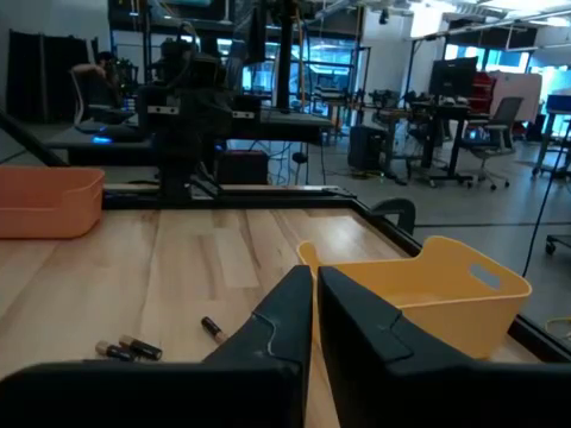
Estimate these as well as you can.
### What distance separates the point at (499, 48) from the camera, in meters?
5.03 meters

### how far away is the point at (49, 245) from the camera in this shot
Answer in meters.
0.55 meters

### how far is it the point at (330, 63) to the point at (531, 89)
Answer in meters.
2.43 meters

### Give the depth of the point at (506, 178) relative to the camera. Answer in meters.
4.94 meters

